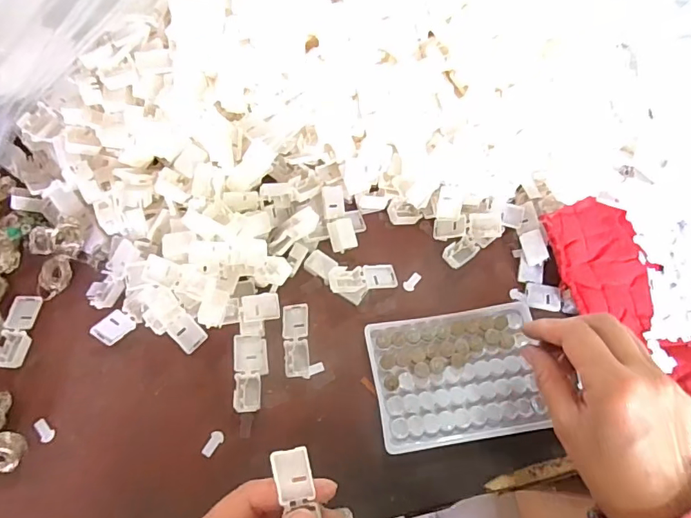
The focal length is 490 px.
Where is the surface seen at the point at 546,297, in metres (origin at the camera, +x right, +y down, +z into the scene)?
(0.160, 0.031, 0.393)

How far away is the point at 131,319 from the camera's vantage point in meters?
0.373

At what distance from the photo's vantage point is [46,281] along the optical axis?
0.389 metres

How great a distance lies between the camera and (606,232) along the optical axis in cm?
39.0

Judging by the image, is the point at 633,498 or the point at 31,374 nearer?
the point at 633,498

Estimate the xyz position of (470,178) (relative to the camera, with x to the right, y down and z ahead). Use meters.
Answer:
(0.105, -0.067, 0.414)

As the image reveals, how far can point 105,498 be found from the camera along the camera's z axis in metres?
0.330

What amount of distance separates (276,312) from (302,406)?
72 mm

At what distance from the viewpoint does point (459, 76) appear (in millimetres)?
409

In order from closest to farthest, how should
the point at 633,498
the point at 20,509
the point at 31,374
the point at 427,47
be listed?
the point at 633,498 → the point at 20,509 → the point at 31,374 → the point at 427,47

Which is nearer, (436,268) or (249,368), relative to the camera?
(249,368)

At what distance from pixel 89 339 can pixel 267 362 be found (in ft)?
0.453

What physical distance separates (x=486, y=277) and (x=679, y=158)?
7.55 inches

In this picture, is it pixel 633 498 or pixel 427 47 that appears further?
pixel 427 47

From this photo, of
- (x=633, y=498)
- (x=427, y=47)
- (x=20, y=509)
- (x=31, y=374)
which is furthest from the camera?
(x=427, y=47)

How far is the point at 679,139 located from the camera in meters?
0.411

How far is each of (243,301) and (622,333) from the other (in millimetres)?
257

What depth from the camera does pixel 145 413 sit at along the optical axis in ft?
1.169

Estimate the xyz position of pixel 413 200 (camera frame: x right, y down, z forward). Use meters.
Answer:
(0.055, -0.047, 0.395)

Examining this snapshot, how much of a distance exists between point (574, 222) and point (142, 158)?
342 millimetres

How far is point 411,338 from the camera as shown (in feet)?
1.246

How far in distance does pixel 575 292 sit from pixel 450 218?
0.111 metres

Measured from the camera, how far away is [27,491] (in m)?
0.336
